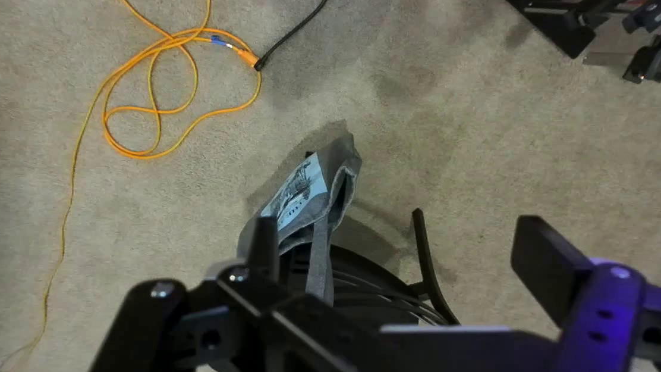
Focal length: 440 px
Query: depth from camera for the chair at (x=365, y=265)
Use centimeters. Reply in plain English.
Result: Roughly 107 centimeters from the viewpoint.
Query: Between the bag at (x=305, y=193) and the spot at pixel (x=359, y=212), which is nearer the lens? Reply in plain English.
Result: That's the bag at (x=305, y=193).
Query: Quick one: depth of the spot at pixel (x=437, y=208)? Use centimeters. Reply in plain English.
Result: Somewhere near 152 centimeters.
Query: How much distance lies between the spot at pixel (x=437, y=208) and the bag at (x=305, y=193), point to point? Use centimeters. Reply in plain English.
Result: Around 77 centimeters.
